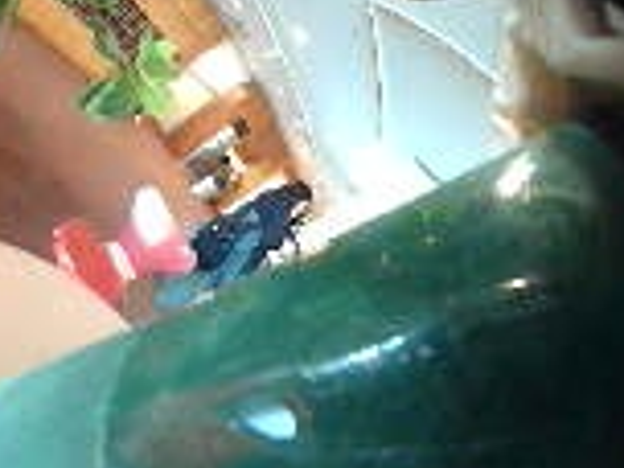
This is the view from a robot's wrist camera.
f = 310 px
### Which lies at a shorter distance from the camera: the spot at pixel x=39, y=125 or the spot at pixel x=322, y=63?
the spot at pixel x=39, y=125

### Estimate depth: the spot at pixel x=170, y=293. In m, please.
2.31 metres

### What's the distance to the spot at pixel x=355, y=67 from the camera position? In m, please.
3.69 metres

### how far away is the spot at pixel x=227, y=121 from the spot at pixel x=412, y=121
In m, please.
4.41 metres

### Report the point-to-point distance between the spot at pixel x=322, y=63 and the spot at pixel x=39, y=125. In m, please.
3.55 metres

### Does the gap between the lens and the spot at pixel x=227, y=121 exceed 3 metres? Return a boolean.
true

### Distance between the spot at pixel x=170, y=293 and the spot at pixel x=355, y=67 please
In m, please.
3.29 metres

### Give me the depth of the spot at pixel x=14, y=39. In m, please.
2.48 metres

